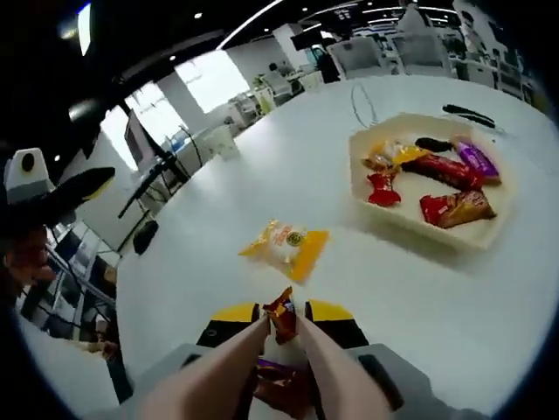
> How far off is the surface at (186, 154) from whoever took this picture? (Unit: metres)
Around 1.761 m.
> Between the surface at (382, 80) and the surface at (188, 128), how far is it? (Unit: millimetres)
4470 mm
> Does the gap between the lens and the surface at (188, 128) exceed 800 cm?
no
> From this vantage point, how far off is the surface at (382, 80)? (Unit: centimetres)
The camera is 48.3 cm from the surface at (382, 80).
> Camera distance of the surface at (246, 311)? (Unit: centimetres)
Depth: 8.8 cm.
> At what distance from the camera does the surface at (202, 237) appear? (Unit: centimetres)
Roughly 26.0 cm from the viewpoint.
